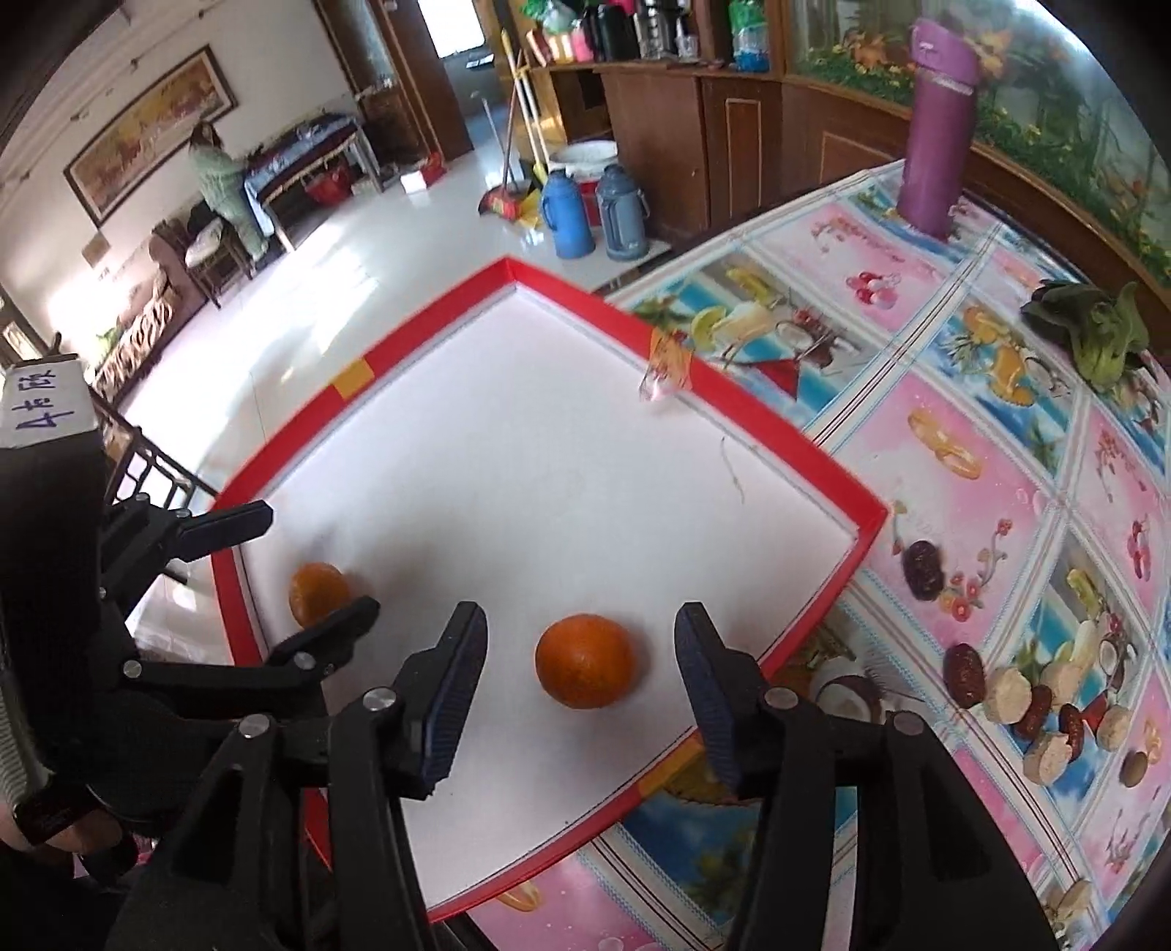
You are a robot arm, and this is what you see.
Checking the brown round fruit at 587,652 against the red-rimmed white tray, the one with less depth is the brown round fruit.
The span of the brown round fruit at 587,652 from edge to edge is 3.4 centimeters.
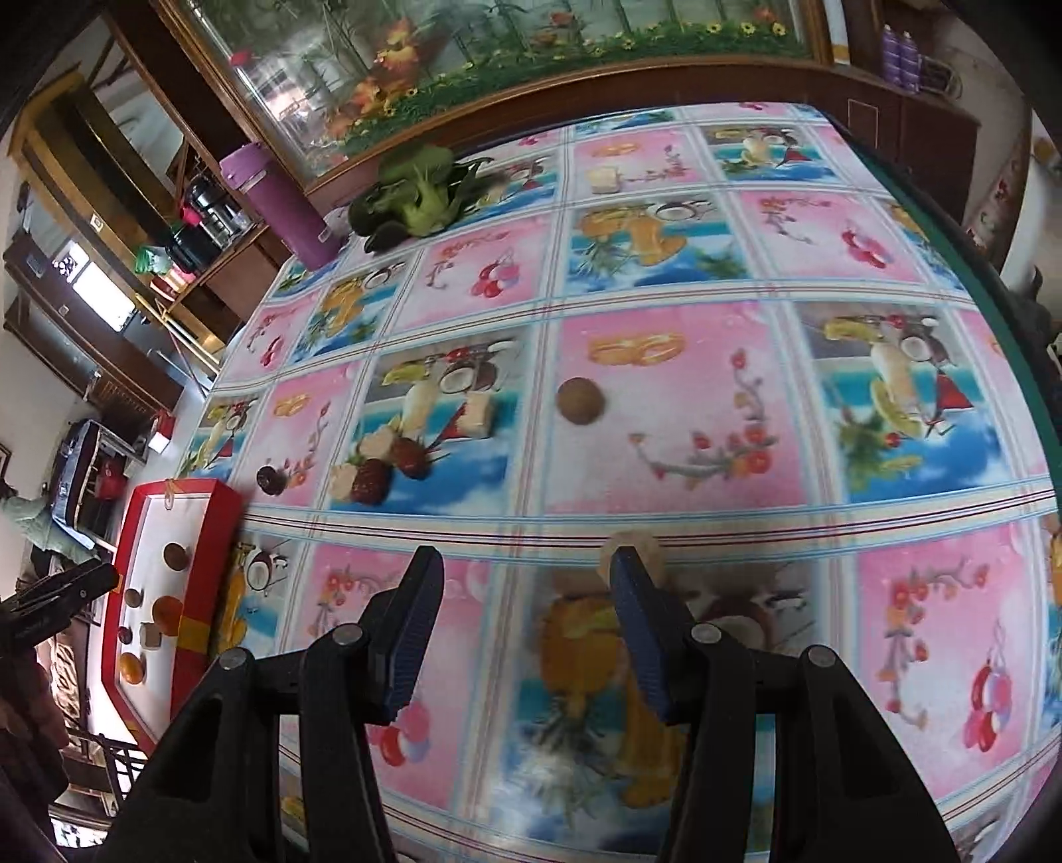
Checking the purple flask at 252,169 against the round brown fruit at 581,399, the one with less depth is the round brown fruit.
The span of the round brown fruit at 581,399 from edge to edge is 2.5 centimeters.
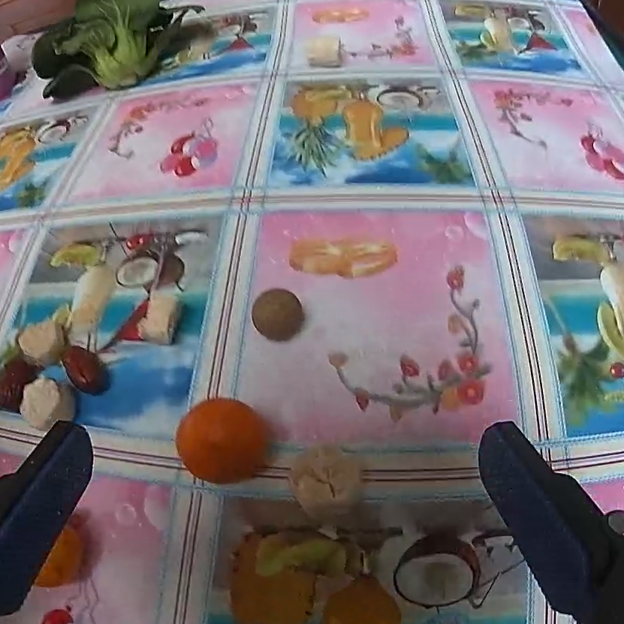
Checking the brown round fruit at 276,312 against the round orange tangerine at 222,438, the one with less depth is the round orange tangerine.
